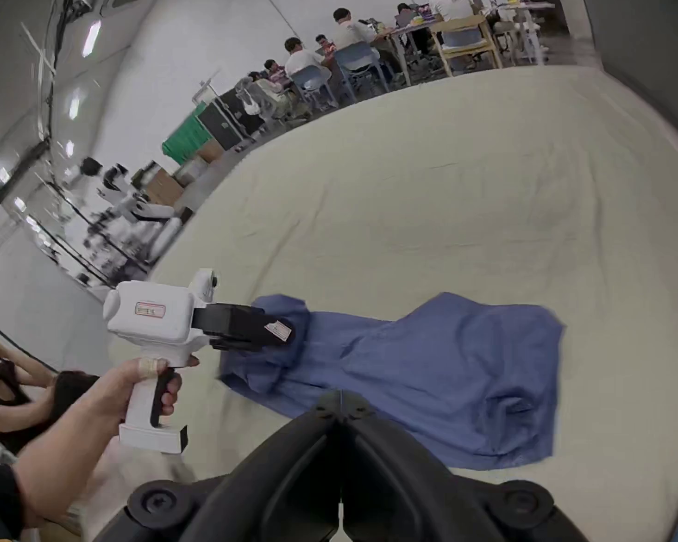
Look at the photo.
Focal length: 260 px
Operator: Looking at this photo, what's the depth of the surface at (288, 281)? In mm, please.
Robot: 484
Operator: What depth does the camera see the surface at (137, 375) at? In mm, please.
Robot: 219
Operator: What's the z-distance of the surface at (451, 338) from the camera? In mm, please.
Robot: 256
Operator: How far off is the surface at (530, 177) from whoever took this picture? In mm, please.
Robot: 358
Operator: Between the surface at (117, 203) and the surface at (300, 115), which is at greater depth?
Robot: surface at (300, 115)
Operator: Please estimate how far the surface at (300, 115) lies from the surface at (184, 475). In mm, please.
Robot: 4520
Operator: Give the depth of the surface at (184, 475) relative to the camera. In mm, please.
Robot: 292
